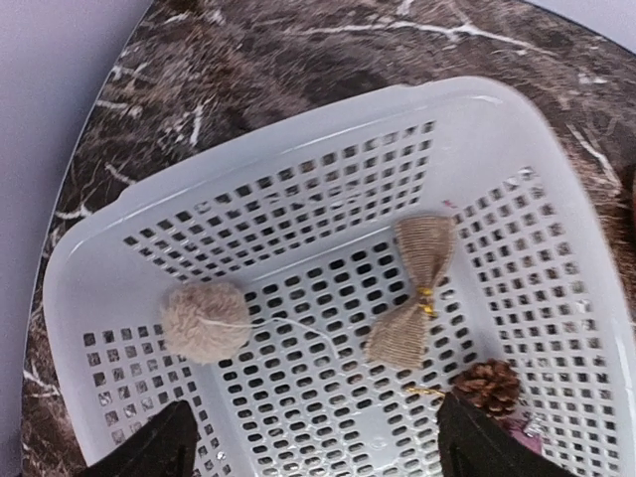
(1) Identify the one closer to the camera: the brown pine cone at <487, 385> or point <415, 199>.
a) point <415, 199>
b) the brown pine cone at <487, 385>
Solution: b
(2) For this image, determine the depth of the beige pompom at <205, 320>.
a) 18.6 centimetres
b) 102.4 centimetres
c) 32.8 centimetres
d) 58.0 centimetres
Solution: a
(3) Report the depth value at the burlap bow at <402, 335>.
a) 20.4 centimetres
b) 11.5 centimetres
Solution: a
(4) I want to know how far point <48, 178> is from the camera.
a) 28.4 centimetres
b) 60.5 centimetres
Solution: a
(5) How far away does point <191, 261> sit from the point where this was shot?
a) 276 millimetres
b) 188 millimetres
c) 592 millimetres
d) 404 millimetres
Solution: b
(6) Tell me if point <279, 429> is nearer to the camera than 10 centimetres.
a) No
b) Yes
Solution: a
